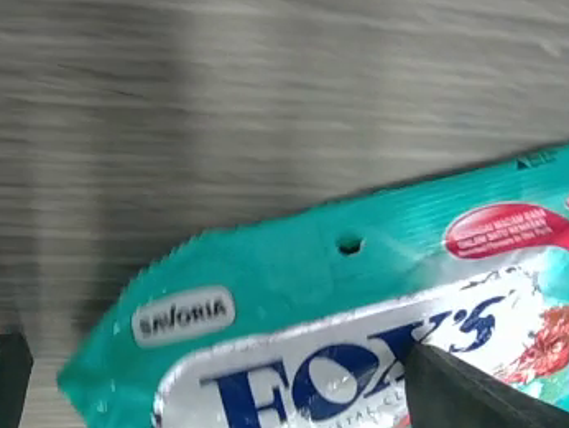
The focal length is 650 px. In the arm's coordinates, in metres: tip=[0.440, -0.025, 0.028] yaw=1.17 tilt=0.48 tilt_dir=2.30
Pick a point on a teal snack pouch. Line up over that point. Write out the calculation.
Teal snack pouch: pixel (239, 389)
Going straight down, the gripper lands at: (212, 349)
Offset right in the picture ≈ 0.002 m
Offset up in the picture ≈ 0.001 m
Picture right, in the arm's axes = (cos(yaw), sin(yaw)) = (cos(1.17), sin(1.17)) = (0.390, 0.921)
Picture up, in the arm's axes = (-sin(yaw), cos(yaw)) = (-0.921, 0.390)
Move = offset right * picture right + offset up * picture up = 0.002 * (0.390, 0.921) + 0.001 * (-0.921, 0.390) = (0.000, 0.002) m
Goal = tip + move = (0.440, -0.025) + (0.000, 0.002) = (0.440, -0.023) m
Length of the move = sqrt(0.000^2 + 0.002^2) = 0.002 m
Lined up before moving (within 0.02 m)? 0.002 < 0.02, so yes
